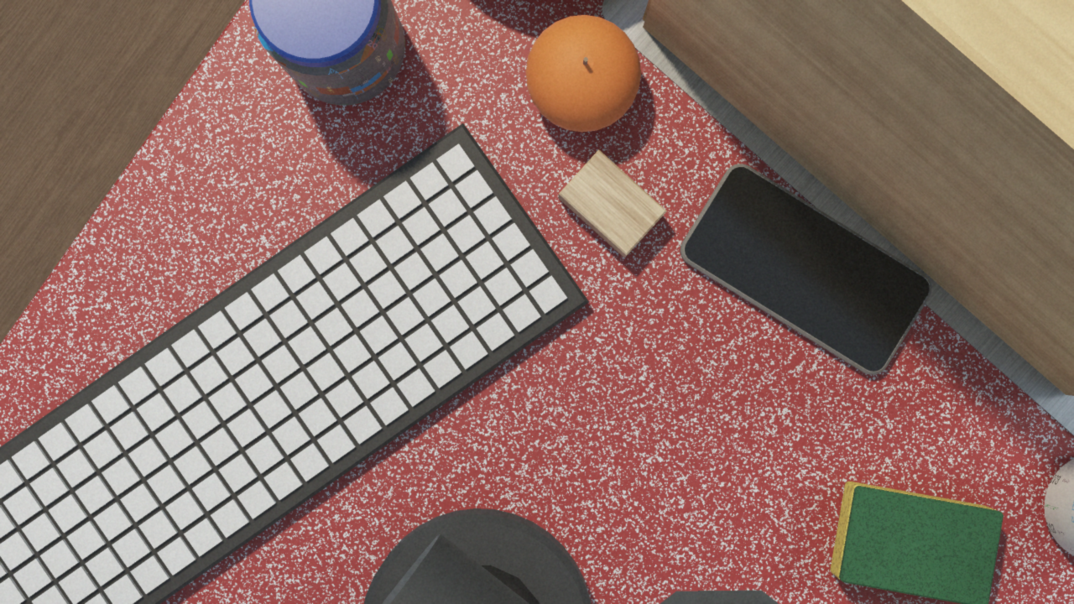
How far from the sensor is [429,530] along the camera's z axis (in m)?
0.780

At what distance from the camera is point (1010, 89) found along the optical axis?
1.647 ft

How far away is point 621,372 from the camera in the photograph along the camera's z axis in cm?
81.6

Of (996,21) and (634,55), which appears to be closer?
(996,21)

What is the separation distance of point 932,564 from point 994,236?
0.221 meters

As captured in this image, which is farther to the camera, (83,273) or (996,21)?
(83,273)

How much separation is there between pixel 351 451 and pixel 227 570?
0.345 ft

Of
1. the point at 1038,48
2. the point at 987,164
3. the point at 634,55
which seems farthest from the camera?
the point at 634,55

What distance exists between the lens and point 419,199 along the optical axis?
0.805 meters

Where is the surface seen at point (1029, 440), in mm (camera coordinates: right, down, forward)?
(294, 83, 815)

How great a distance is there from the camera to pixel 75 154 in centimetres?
153.4

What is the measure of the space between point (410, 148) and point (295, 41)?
0.440ft

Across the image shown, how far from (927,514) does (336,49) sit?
0.422 metres

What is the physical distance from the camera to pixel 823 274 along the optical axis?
80.8 cm

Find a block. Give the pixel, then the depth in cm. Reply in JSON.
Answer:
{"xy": [612, 203], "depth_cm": 79.3}

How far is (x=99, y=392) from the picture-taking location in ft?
2.631

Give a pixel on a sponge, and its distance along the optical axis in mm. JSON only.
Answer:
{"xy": [916, 544], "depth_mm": 783}

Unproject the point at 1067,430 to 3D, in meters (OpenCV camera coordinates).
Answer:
(0.318, 0.077, 0.815)

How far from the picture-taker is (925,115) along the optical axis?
1.925 ft
